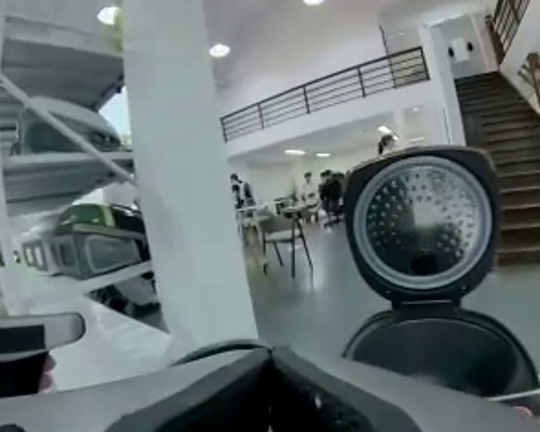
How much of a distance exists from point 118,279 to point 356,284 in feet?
7.16

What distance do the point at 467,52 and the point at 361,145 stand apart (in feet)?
9.72

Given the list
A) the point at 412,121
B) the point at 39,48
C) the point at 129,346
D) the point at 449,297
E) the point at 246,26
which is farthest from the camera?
the point at 246,26

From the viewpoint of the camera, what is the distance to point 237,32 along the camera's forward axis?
19.692 feet

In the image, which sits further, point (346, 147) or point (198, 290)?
point (346, 147)

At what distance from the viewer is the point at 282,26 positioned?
226.65 inches

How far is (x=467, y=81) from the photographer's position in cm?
422.2

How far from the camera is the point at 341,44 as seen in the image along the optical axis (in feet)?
17.60

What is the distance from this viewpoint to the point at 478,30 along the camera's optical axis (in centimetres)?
402.4

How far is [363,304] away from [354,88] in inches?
197.91

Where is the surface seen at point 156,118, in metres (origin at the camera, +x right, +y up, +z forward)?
(-0.359, 0.310, 0.812)

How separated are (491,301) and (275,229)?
2080mm

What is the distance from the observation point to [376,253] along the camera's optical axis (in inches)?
18.92

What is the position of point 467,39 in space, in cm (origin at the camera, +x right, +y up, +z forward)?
(392.9, 352.2, 423.9)

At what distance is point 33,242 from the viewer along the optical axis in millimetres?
1014

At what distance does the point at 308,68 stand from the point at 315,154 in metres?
2.01

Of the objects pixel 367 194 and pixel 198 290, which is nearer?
pixel 367 194

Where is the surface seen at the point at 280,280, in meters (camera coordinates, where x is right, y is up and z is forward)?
(0.122, -0.719, 3.001)

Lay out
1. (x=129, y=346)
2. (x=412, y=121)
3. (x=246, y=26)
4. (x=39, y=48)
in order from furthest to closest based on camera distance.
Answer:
(x=246, y=26), (x=412, y=121), (x=129, y=346), (x=39, y=48)

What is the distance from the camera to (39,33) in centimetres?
66.2

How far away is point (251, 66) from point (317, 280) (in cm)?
583.9

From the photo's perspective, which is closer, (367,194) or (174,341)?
(367,194)

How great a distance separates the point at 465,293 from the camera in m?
0.41
